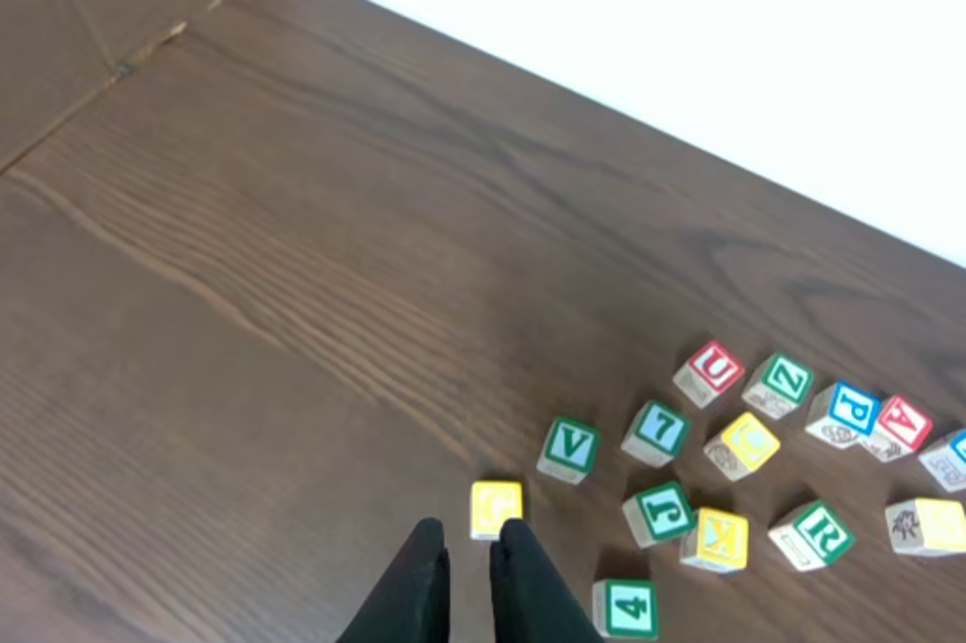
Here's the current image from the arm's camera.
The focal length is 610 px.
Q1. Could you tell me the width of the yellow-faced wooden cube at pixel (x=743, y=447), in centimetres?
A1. 4.0

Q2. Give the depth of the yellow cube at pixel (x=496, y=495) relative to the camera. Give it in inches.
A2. 14.6

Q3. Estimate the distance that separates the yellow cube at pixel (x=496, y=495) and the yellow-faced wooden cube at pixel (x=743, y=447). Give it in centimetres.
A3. 16.6

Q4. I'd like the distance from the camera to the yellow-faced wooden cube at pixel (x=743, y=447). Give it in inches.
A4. 15.6

